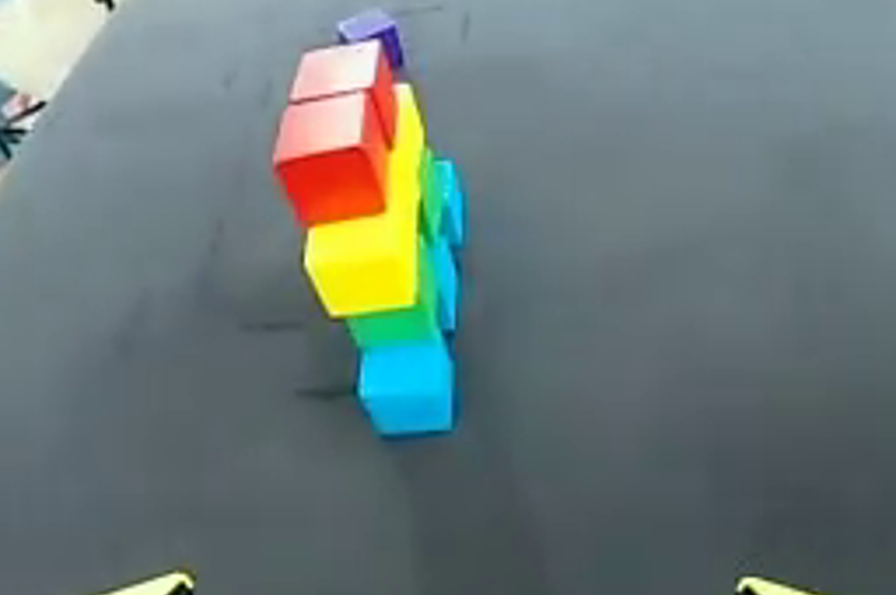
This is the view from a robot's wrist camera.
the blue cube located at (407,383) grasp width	3.5 centimeters
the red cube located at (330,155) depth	21.9 centimeters
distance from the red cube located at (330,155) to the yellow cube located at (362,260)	3.5 centimeters
